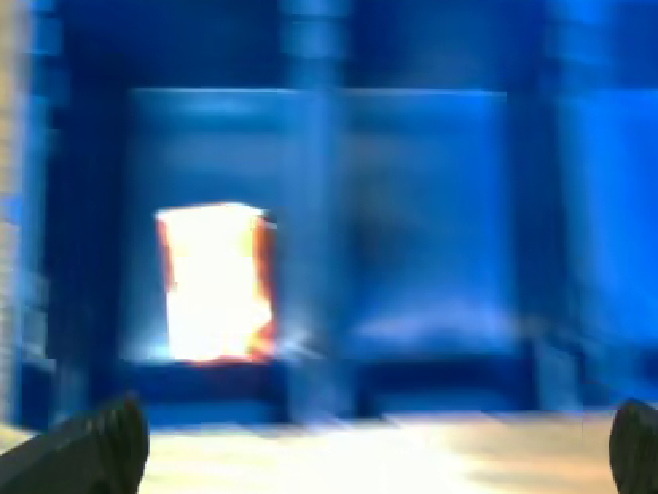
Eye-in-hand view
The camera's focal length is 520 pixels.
Give me the range from the camera to the binned orange pack at pixel x=212, y=287.
~21.8 centimeters
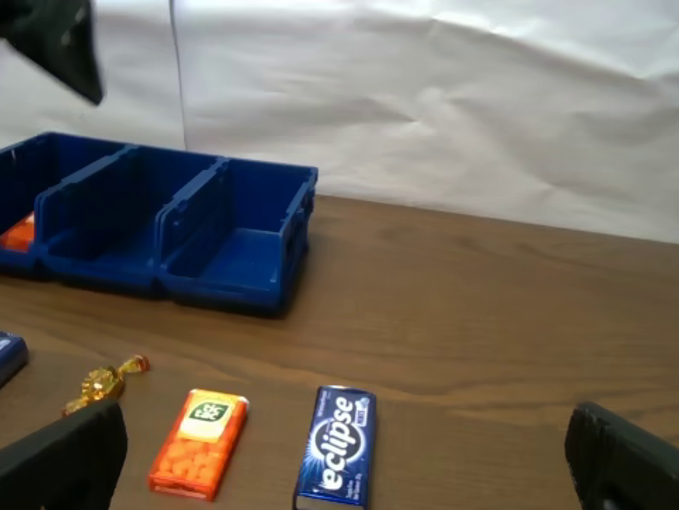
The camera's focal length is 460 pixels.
Give me the range from the camera to the loose orange pack at pixel x=200, y=442.
~26.6 centimeters
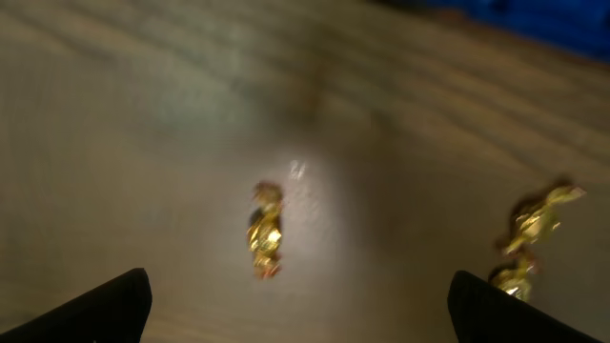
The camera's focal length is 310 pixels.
Give me the range from the camera to the lone gold candy at pixel x=264, y=232.
~20.2 centimeters
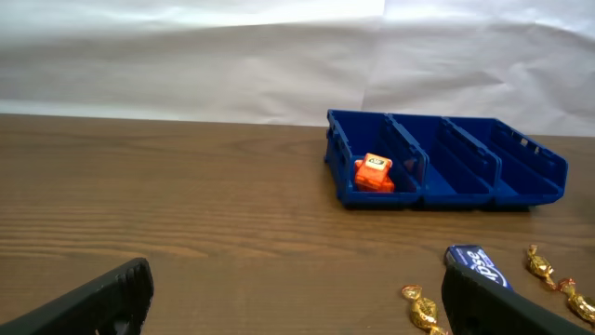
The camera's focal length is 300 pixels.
Give me the range from the camera to the tray at pixel x=446, y=177.
~47.6 centimeters
